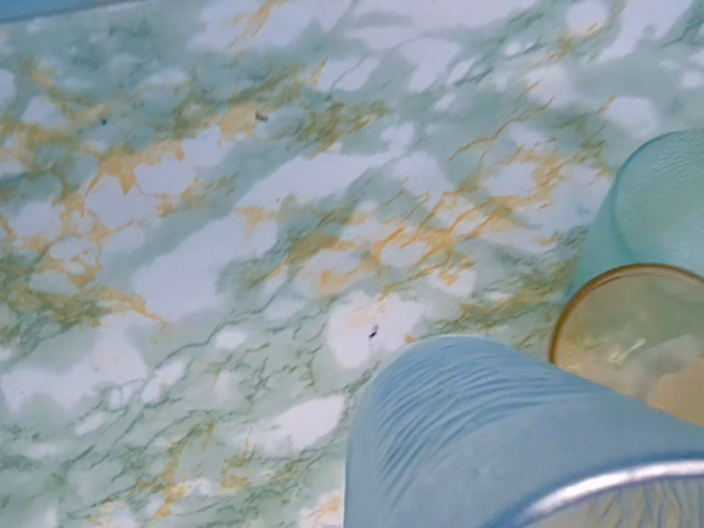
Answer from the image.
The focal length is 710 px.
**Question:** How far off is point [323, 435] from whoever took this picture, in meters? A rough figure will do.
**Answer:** 0.40 meters or so.

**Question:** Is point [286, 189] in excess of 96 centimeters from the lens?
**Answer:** no

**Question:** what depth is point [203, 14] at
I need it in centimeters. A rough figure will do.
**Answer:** I'd say 51 centimeters.

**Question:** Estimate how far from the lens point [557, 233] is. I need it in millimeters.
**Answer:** 441 millimeters or so.

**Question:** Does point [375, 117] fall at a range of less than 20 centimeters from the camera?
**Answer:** no

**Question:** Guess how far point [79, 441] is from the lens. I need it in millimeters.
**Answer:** Somewhere near 404 millimeters.

